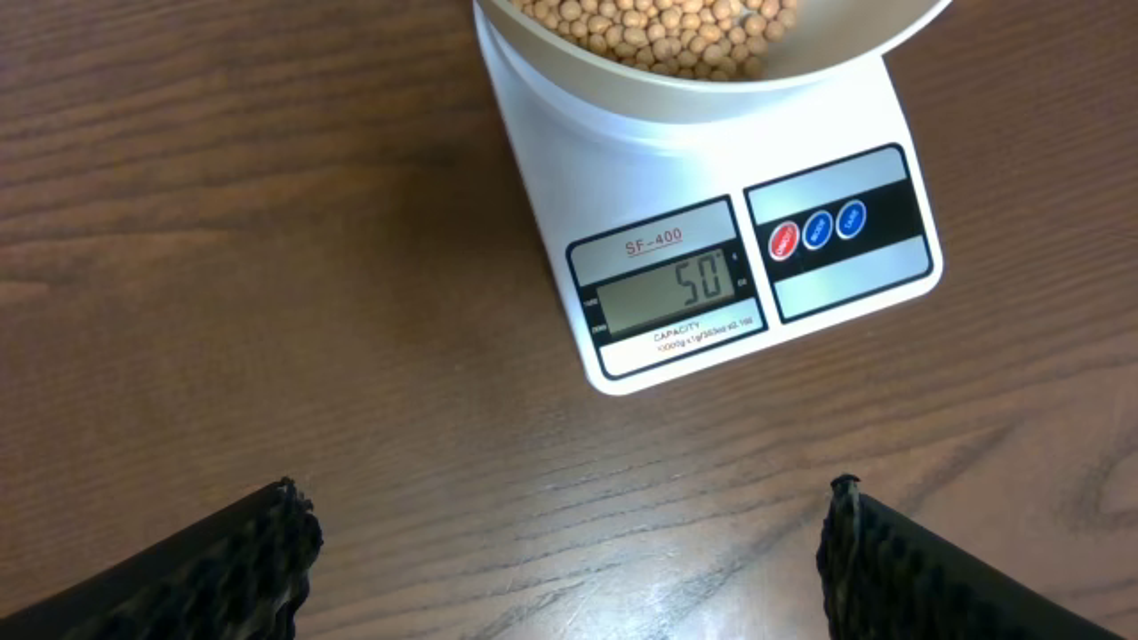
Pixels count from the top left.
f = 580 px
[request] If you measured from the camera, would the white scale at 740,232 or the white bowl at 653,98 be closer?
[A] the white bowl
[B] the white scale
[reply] A
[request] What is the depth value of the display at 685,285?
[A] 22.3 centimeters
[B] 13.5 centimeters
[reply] A
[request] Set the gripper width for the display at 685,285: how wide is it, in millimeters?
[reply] 20 millimeters.
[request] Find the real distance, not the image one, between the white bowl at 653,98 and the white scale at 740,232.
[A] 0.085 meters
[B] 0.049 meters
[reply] A
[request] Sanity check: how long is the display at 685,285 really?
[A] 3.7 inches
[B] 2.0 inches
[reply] B
